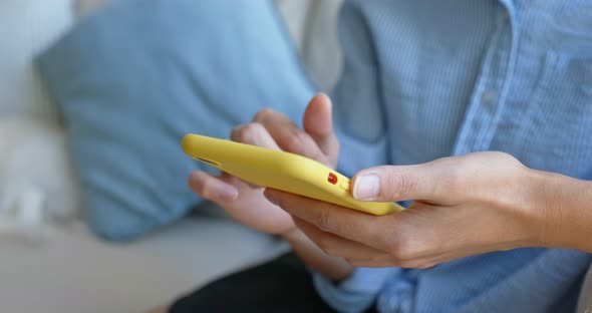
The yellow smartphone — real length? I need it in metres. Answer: 0.137 metres
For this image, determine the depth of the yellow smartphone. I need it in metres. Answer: 0.498 metres
